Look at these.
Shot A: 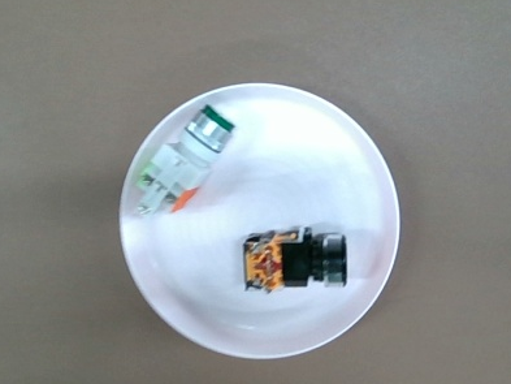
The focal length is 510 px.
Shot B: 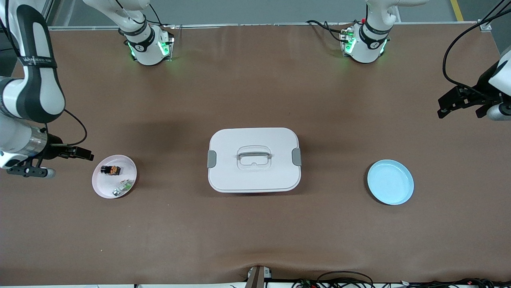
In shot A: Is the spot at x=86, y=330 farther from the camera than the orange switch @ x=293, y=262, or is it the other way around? My answer is the spot at x=86, y=330.
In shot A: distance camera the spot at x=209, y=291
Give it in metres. Looks like 0.357 m.
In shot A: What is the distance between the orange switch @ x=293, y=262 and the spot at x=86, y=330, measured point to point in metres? Around 0.168 m, point to point.
